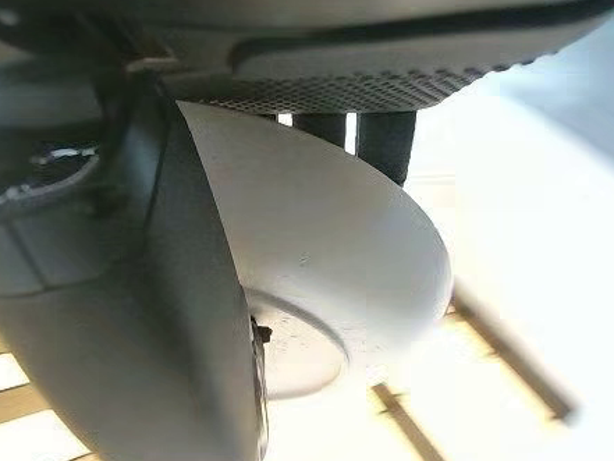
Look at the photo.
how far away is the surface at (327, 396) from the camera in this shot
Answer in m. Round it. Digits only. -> 0.14
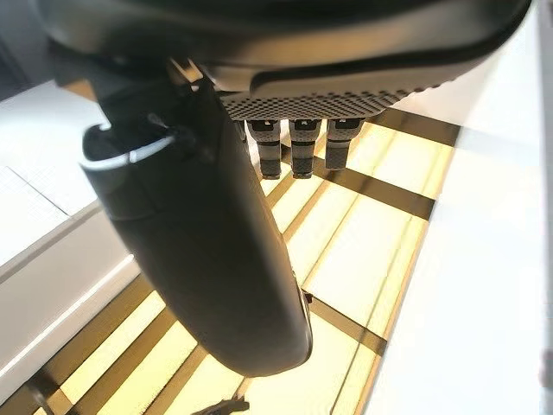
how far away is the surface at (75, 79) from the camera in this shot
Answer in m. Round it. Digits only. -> 0.05
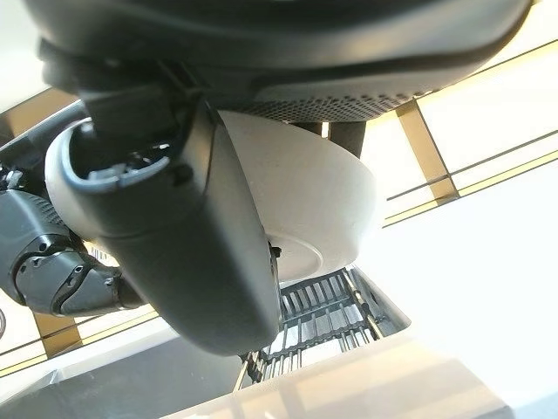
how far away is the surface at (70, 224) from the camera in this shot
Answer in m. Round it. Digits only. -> 0.13
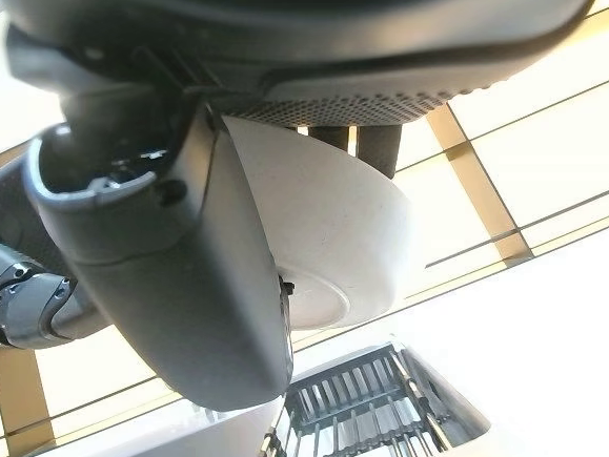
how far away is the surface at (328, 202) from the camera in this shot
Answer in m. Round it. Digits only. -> 0.10
